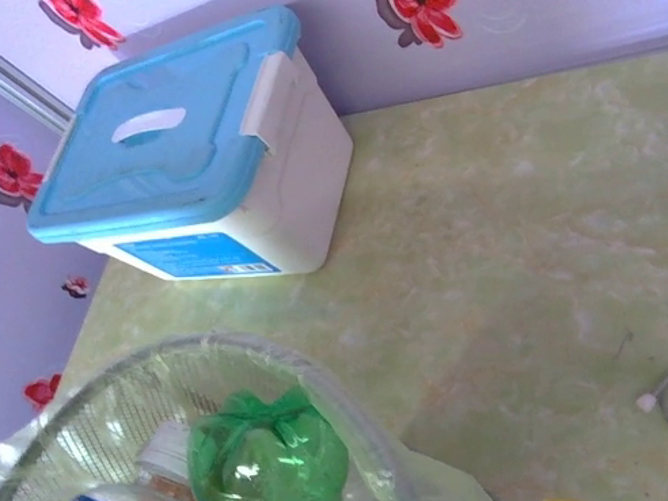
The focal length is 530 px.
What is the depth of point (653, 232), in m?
0.444
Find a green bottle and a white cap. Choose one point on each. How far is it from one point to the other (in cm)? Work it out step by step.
Green bottle: at (269, 462), depth ~ 19.7 cm
White cap: at (163, 455), depth ~ 22.9 cm
Gap in the image plane ~ 5.3 cm
Depth gap = 22.9 - 19.7 = 3.2 cm
Distance = sqrt(gap in the image plane**2 + depth gap**2) = sqrt(5.3**2 + 3.2**2) = 6.2 cm
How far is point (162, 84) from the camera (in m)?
0.571
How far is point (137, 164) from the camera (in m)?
0.528
